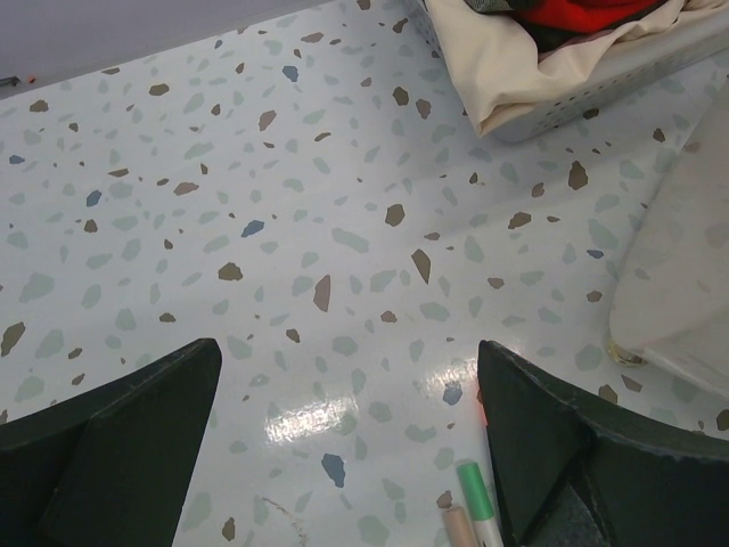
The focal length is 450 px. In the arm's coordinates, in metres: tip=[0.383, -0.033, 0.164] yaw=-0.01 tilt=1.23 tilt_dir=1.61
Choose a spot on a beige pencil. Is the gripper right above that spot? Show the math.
Beige pencil: pixel (458, 528)
Spot straight below the gripper: (386, 401)
Gap right in the picture ≈ 0.041 m
Gap up in the picture ≈ -0.073 m
Picture right, in the arm's axes = (cos(yaw), sin(yaw)) = (cos(-0.01), sin(-0.01)) = (1.000, -0.010)
Picture up, in the arm's axes = (-sin(yaw), cos(yaw)) = (0.010, 1.000)
Move = gap right · picture right + gap up · picture up = 0.041 · (1.000, -0.010) + (-0.073) · (0.010, 1.000) = (0.040, -0.073) m
New position = tip + move = (0.383, -0.033) + (0.040, -0.073) = (0.423, -0.106) m
Length of the move = √(0.040² + (-0.073)²) = 0.083 m
Lined up (within 0.02 m)? 0.083 ≥ 0.02, so no
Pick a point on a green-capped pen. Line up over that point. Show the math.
Green-capped pen: pixel (477, 496)
Spot straight below the gripper: (386, 401)
Gap right in the picture ≈ 0.054 m
Gap up in the picture ≈ -0.055 m
Picture right, in the arm's axes = (cos(yaw), sin(yaw)) = (cos(-0.01), sin(-0.01)) = (1.000, -0.010)
Picture up, in the arm's axes = (-sin(yaw), cos(yaw)) = (0.010, 1.000)
Move = gap right · picture right + gap up · picture up = 0.054 · (1.000, -0.010) + (-0.055) · (0.010, 1.000) = (0.053, -0.056) m
New position = tip + move = (0.383, -0.033) + (0.053, -0.056) = (0.436, -0.089) m
Length of the move = √(0.053² + (-0.056)²) = 0.077 m
Lined up before moving (within 0.02 m)? 0.077 ≥ 0.02, so no
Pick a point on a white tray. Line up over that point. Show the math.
White tray: pixel (592, 80)
Spot straight below the gripper: (386, 401)
Gap right in the picture ≈ 0.123 m
Gap up in the picture ≈ 0.154 m
Picture right, in the arm's axes = (cos(yaw), sin(yaw)) = (cos(-0.01), sin(-0.01)) = (1.000, -0.010)
Picture up, in the arm's axes = (-sin(yaw), cos(yaw)) = (0.010, 1.000)
Move = gap right · picture right + gap up · picture up = 0.123 · (1.000, -0.010) + 0.154 · (0.010, 1.000) = (0.125, 0.153) m
New position = tip + move = (0.383, -0.033) + (0.125, 0.153) = (0.508, 0.120) m
Length of the move = √(0.125² + 0.153²) = 0.198 m
Lined up before moving (within 0.02 m)? 0.198 ≥ 0.02, so no
